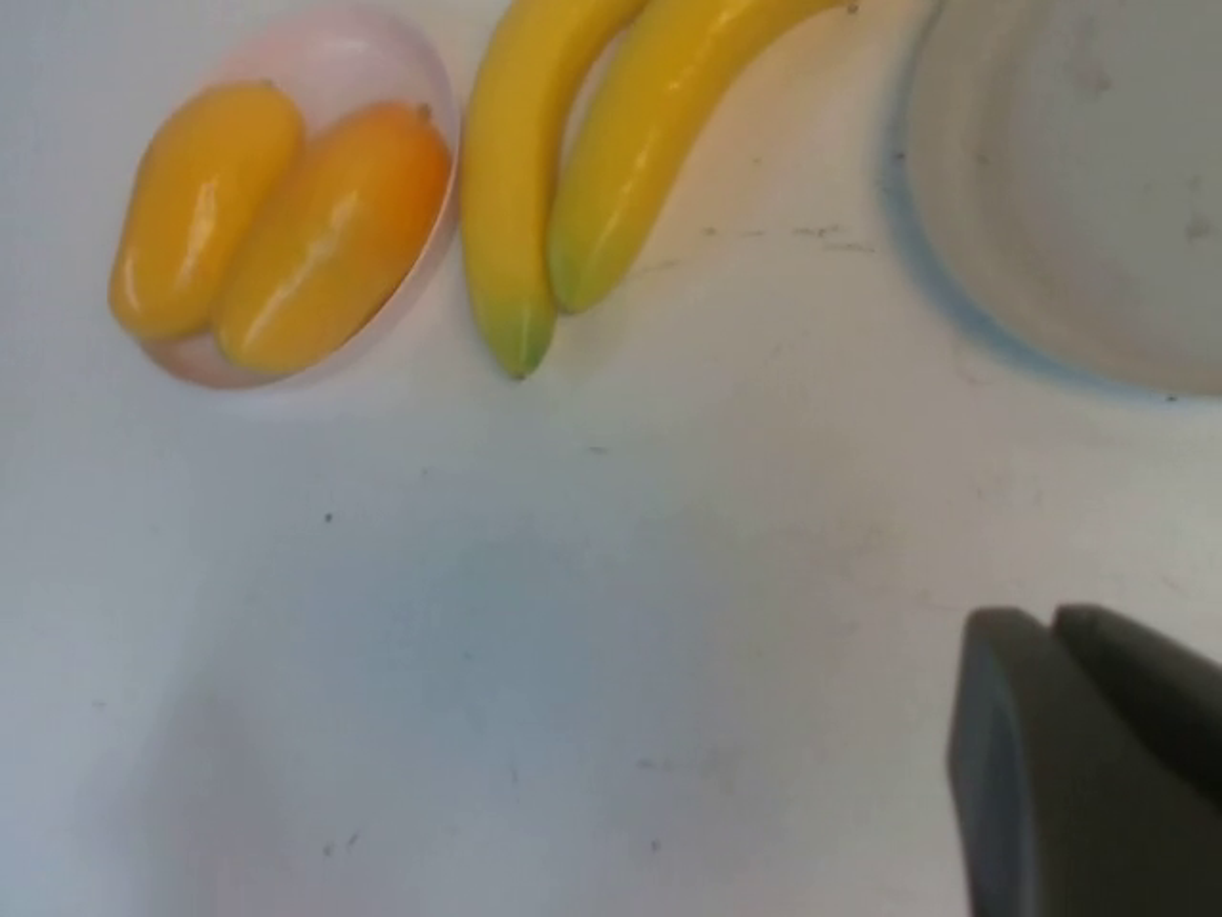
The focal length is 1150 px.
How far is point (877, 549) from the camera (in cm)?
36.5
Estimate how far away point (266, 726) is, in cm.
45.6
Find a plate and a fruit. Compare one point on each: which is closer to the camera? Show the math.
Plate: pixel (1066, 115), depth: about 37.2 cm
Fruit: pixel (222, 151), depth: about 47.2 cm
Compare the depths: 37.2 < 47.2
Answer: plate
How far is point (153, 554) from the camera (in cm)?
51.0
